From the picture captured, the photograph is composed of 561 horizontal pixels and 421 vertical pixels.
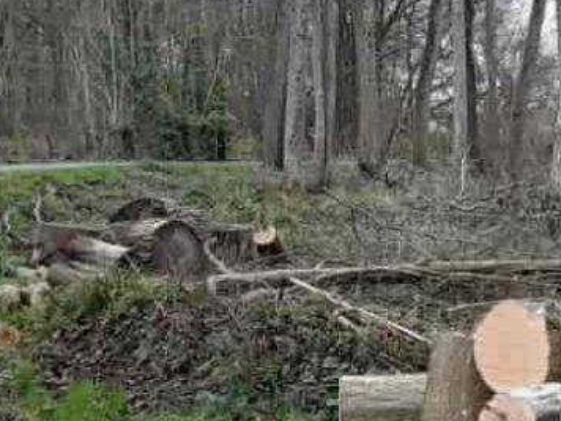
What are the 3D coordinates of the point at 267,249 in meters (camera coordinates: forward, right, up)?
(13.11, -0.14, -0.42)

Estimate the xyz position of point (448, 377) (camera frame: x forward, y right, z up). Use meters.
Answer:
(7.26, 1.01, -1.01)

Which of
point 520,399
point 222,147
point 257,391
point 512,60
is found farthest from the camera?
point 512,60

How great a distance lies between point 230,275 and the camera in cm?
1075

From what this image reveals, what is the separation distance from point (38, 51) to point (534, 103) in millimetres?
18623

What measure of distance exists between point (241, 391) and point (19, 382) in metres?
1.95

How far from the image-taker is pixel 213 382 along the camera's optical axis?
899 centimetres

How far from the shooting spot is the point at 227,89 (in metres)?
40.3

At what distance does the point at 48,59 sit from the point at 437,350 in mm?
40712

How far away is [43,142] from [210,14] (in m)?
7.43

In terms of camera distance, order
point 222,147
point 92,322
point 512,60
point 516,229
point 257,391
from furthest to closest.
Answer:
point 512,60 → point 222,147 → point 516,229 → point 92,322 → point 257,391

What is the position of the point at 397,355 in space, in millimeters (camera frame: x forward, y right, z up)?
(8917, 865, -1069)

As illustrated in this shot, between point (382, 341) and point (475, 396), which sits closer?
point (475, 396)

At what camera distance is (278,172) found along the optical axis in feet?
79.4

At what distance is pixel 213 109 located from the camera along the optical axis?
35.6 meters

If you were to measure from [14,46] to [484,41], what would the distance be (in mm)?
17923

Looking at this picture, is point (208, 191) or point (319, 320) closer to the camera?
point (319, 320)

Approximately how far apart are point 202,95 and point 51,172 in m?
11.2

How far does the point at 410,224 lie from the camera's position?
51.1ft

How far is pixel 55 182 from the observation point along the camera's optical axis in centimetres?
2292

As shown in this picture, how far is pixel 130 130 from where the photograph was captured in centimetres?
3537

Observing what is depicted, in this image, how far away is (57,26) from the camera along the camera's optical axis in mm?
44371
